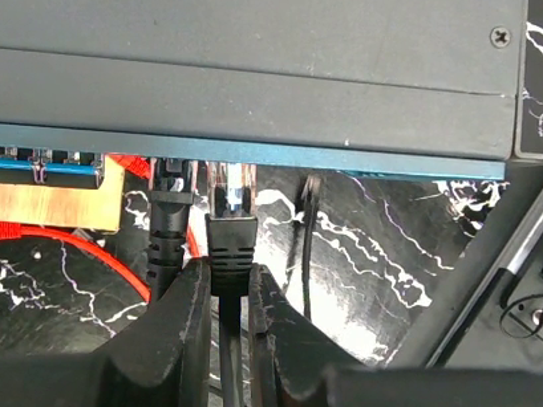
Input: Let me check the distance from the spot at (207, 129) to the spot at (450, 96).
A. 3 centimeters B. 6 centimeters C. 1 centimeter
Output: B
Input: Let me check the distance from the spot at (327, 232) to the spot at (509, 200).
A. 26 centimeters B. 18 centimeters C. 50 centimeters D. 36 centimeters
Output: B
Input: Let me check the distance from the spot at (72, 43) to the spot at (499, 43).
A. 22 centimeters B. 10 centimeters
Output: B
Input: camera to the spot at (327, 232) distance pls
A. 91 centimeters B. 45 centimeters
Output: B
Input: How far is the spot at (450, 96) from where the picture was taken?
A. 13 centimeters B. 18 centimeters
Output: A
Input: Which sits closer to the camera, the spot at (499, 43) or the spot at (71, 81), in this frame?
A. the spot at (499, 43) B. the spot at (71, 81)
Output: B
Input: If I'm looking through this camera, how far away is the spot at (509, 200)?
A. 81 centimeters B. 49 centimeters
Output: B
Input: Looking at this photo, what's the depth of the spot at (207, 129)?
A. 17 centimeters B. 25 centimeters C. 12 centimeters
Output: C
